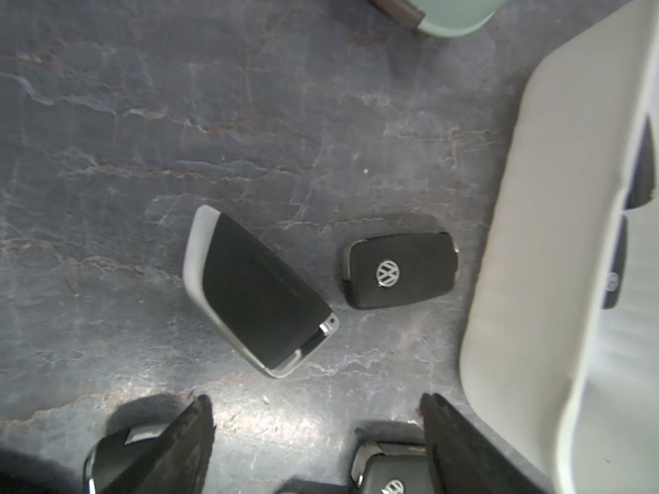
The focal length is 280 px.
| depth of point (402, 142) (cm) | 15 |
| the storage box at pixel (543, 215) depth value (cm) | 13 |
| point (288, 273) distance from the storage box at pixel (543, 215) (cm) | 12 |
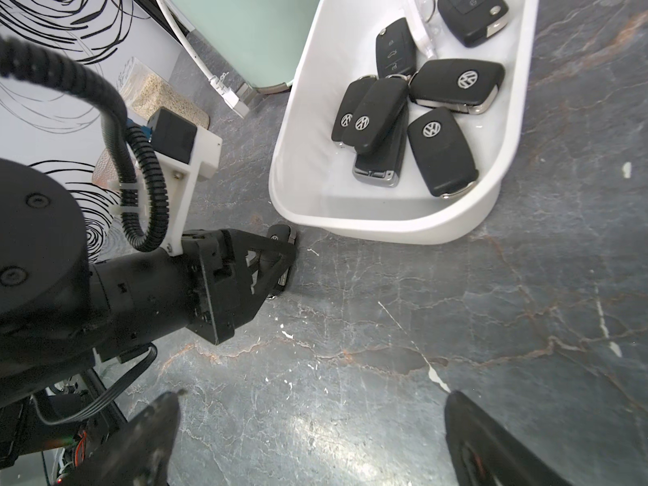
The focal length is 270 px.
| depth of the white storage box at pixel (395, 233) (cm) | 15 |
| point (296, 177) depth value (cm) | 24 |
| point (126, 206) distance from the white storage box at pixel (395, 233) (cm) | 15 |
